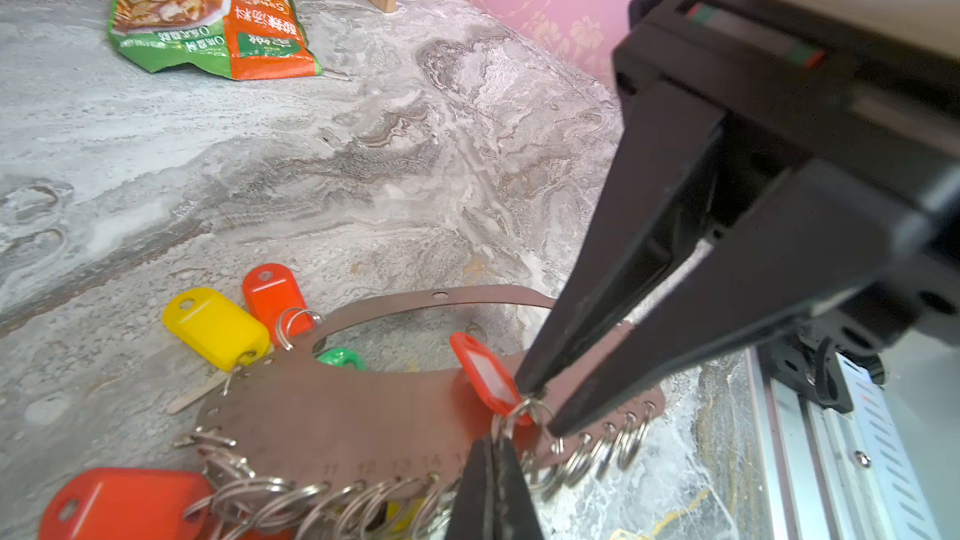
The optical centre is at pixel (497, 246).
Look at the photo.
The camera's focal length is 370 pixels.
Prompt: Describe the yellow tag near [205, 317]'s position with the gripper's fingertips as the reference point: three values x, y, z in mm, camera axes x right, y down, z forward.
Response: (-124, -21, 67)

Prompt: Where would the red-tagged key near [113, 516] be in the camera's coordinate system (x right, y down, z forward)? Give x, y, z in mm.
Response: (-111, 74, 108)

